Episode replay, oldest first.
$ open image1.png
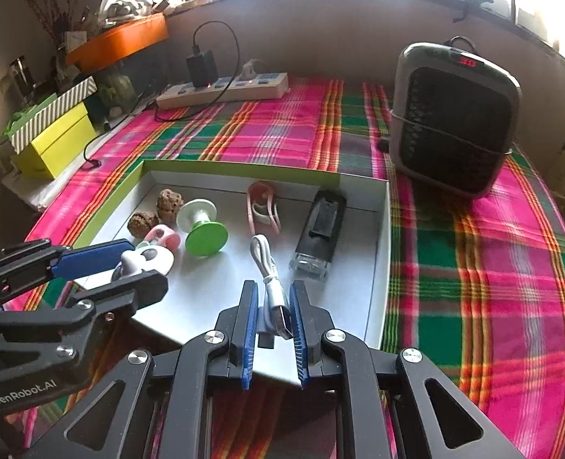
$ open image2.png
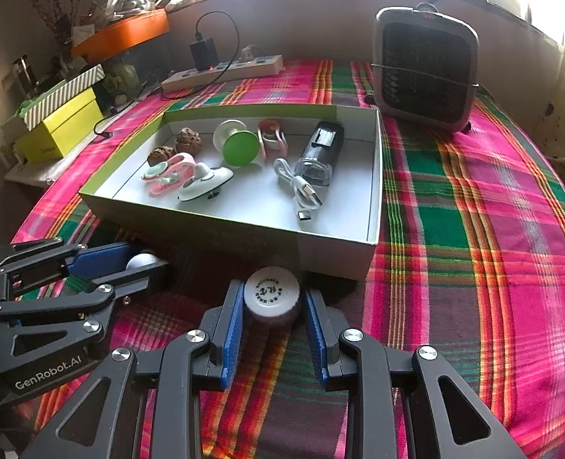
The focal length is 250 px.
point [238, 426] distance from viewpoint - 91 mm
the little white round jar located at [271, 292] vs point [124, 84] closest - The little white round jar located at [271, 292]
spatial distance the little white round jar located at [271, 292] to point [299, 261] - 28 mm
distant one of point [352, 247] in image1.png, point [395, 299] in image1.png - Point [352, 247] in image1.png
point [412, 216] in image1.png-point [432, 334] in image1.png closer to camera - Point [432, 334] in image1.png
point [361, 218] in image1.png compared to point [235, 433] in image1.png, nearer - Point [235, 433] in image1.png
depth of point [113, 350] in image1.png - 142 mm
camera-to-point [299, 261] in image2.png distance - 135 mm
